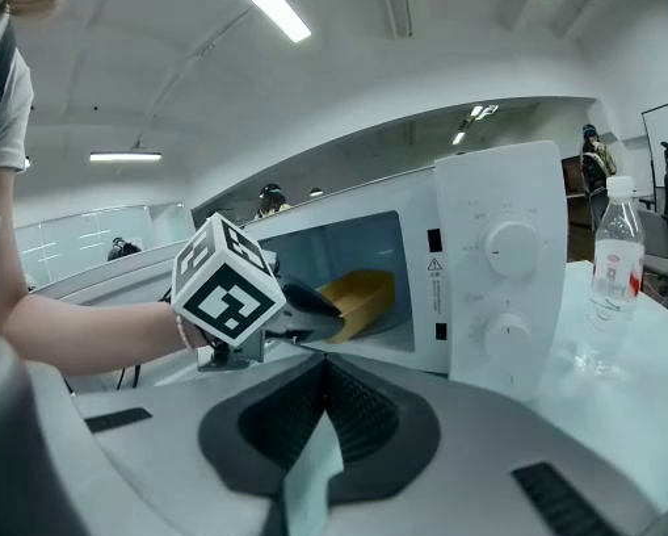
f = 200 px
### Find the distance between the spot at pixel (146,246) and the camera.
It's 302 cm away.

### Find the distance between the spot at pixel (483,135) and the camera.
It's 377 cm away.

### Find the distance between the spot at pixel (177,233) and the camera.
It's 371 cm away.

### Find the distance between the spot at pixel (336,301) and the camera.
It's 40 cm away.

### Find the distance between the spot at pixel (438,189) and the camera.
It's 14 cm away.

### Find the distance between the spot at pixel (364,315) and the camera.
It's 31 cm away.

